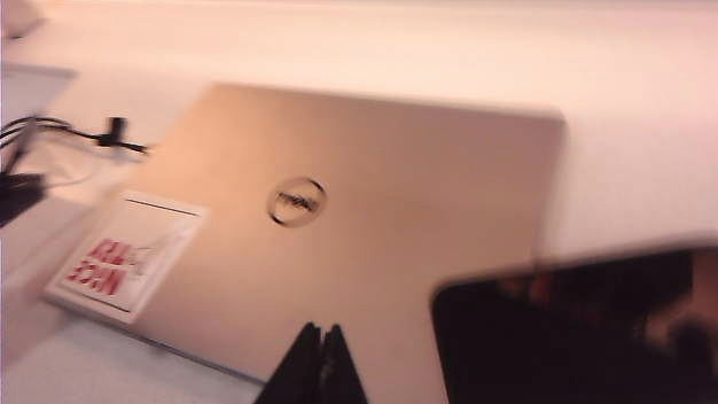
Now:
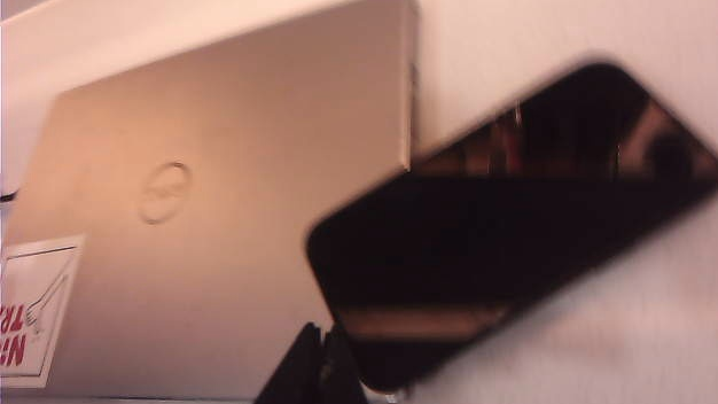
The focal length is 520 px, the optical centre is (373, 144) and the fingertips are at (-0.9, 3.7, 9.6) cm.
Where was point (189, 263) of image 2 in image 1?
[305, 270]
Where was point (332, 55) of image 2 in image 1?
[483, 151]
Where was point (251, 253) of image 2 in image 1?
[366, 285]
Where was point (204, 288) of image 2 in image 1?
[313, 296]
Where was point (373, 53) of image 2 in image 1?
[522, 164]
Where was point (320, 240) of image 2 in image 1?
[445, 302]
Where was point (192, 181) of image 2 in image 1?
[325, 203]
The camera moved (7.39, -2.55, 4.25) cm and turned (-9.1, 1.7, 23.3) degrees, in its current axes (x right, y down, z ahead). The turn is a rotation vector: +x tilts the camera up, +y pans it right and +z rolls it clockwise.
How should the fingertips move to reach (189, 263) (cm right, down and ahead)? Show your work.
Same point in image 1: (305, 270)
Lens distortion: small
Without the rotation = (305, 270) rotated by (9.1, -1.7, -23.3) degrees = (330, 207)
Parallax in x = 330 − 189 = 141 px
Pixels from centre = 330 − 373 = -43 px
Depth = (focal length × move right − pixels from centre × move ahead) / parallax = (520 × 7.39 − (-43) × 4.25) / 141 = (3842.8 − (-182.75)) / 141 = 4025.55 / 141 = 28.6 cm
Right of the camera = (x − centre x) × depth / focal length = (189 − 373) × 28.6 / 520 = -10.1 cm
Down from the camera = (y − centre y) × depth / focal length = (263 − 144) × 28.6 / 520 = 6.5 cm
Offset = (right, down, depth) − fingertips = (-10.1, 6.5, 28.6) − (-0.9, 3.7, 9.6) = (-9.2, 2.8, 19.0) cm
Would closing now pinch that exact spot? no
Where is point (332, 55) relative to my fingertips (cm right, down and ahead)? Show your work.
Same point in image 1: (483, 151)
Lens distortion: small
Without the rotation = (483, 151) rotated by (9.1, -1.7, -23.3) degrees = (446, 29)
Parallax in x = 446 − 332 = 114 px
Pixels from centre = 446 − 373 = 73 px
Depth = (focal length × move right − pixels from centre × move ahead) / parallax = (520 × 7.39 − 73 × 4.25) / 114 = (3842.8 − 310.25) / 114 = 3532.55 / 114 = 31.0 cm
Right of the camera = (x − centre x) × depth / focal length = (332 − 373) × 31.0 / 520 = -2.4 cm
Down from the camera = (y − centre y) × depth / focal length = (55 − 144) × 31.0 / 520 = -5.3 cm
Offset = (right, down, depth) − fingertips = (-2.4, -5.3, 31.0) − (-0.9, 3.7, 9.6) = (-1.5, -9.0, 21.4) cm
Would closing now pinch that exact spot? no
